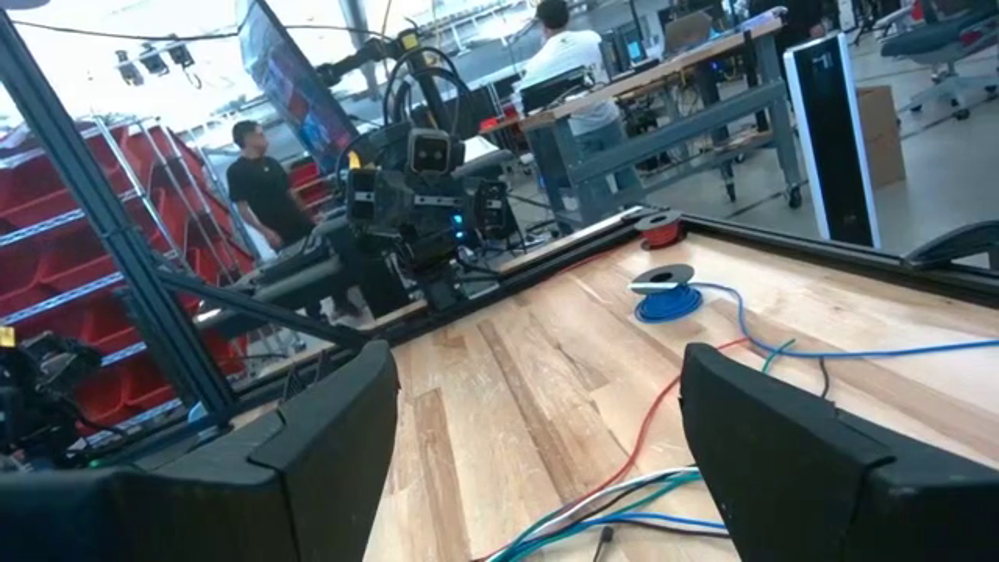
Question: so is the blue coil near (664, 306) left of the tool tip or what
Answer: No

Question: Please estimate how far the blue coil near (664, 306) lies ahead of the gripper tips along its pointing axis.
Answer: It's 37.4 centimetres.

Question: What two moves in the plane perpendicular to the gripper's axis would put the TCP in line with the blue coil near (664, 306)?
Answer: Go 16.0 centimetres right and 14.8 centimetres down.

